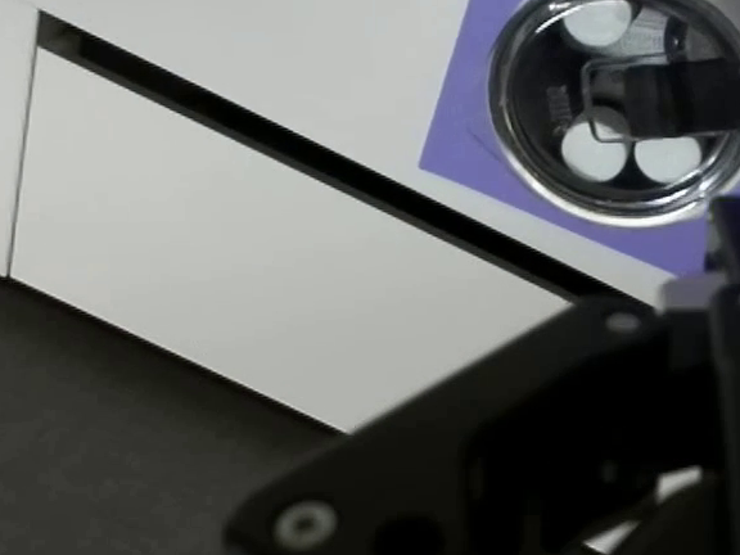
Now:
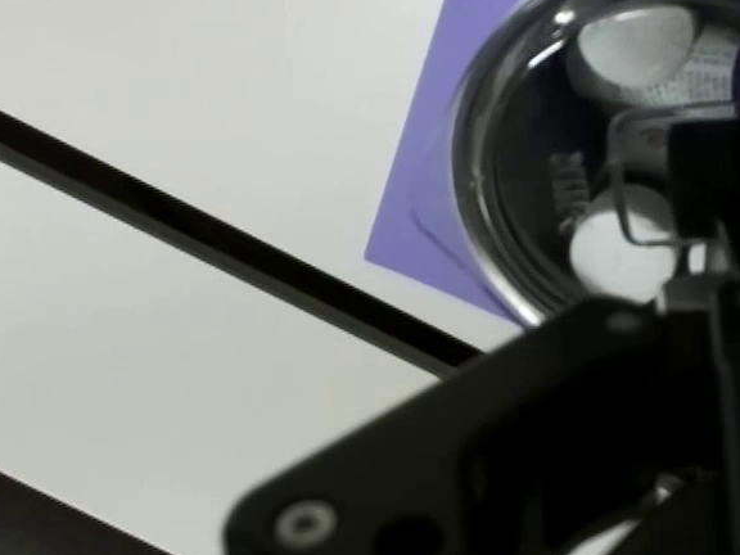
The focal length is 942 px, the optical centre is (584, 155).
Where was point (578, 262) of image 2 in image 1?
[566, 154]
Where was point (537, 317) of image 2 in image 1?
[542, 188]
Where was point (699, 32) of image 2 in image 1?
[638, 13]
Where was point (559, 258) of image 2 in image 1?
[554, 152]
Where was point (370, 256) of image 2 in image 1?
[424, 165]
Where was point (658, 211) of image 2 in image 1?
[616, 122]
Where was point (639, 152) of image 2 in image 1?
[606, 86]
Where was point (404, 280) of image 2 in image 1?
[447, 183]
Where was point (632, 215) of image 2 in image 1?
[598, 124]
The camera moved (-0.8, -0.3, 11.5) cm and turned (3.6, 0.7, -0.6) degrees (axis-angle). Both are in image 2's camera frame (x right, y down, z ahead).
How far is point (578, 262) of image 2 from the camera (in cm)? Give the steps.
In image 1: (566, 154)
Lens distortion: small
With the camera's turn undone = (566, 154) rotated by (-3.6, -0.7, 0.6) degrees = (554, 213)
Shift in y = 213 - 262 = -49 px
Pixels from centre = 213 - 155 = 58 px
Depth = (focal length × move down - pixels from centre × move ahead) / shift = (942 × (-0.3) - 58 × 11.5) / (-49) = (-282.6 - 667) / (-49) = -949.6 / (-49) = 19.4 cm
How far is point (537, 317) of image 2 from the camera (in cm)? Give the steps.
In image 1: (542, 188)
Lens distortion: small
With the camera's turn undone = (542, 188) rotated by (-3.6, -0.7, 0.6) degrees = (530, 247)
Shift in y = 247 - 317 = -70 px
Pixels from centre = 247 - 155 = 92 px
Depth = (focal length × move down - pixels from centre × move ahead) / shift = (942 × (-0.3) - 92 × 11.5) / (-70) = (-282.6 - 1058) / (-70) = -1340.6 / (-70) = 19.2 cm
